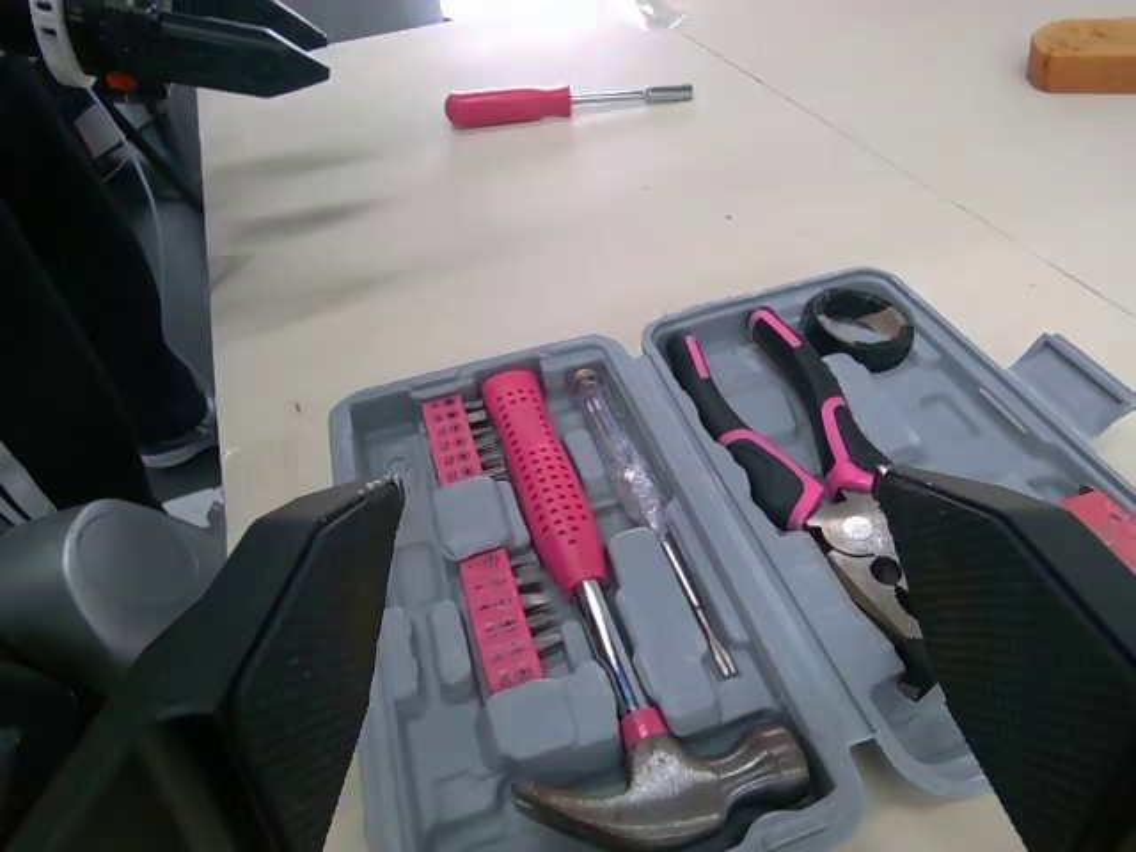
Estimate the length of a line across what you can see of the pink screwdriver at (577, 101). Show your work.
True size ~ 17.4 cm
Opposite edges: (446, 111), (692, 93)
Apparent size = sqrt((692 - 446)**2 + (111 - 93)**2) = 247 px
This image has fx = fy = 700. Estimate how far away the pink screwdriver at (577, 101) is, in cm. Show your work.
Distance from the camera = focal length * true size / apparent size = 700 * 17.4 / 247 = 49.3 cm
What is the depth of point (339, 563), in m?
0.077
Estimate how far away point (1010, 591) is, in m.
0.071
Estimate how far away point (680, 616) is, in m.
0.209
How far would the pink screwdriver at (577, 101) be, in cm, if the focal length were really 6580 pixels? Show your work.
Distance from the camera = focal length * true size / apparent size = 6580 * 17.4 / 247 = 463.5 cm
